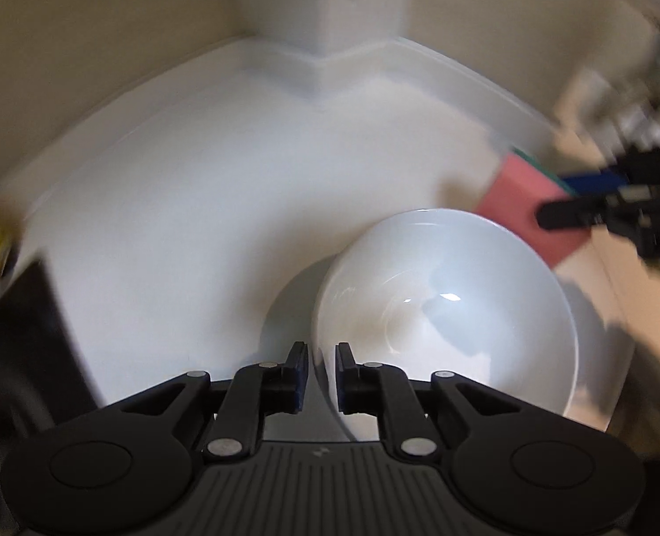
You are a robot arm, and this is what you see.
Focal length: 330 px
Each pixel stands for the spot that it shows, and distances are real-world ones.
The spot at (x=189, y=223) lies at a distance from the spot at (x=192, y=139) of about 11.9 cm.
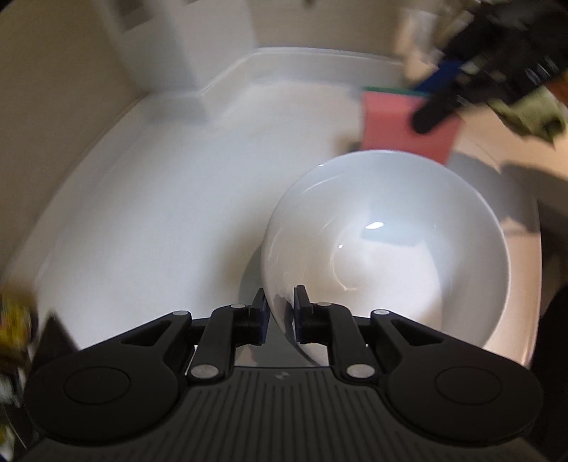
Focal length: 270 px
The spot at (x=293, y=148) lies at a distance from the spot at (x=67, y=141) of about 31.8 cm.
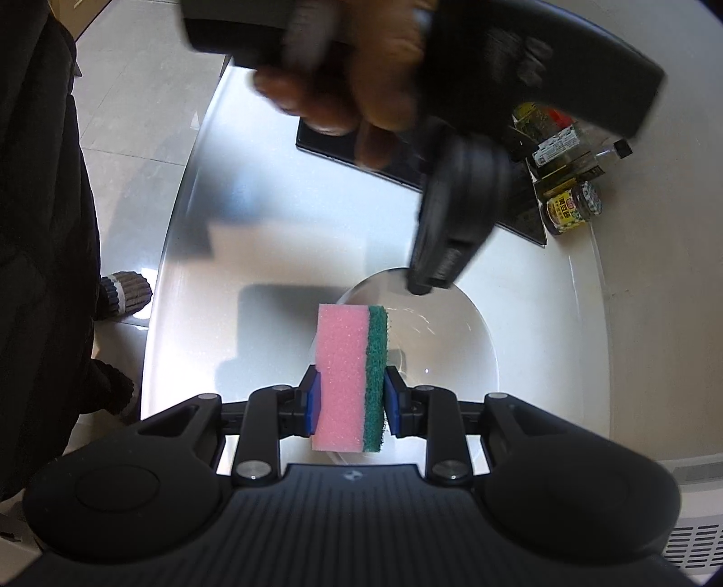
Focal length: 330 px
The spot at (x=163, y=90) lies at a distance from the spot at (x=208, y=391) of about 144.7 cm.
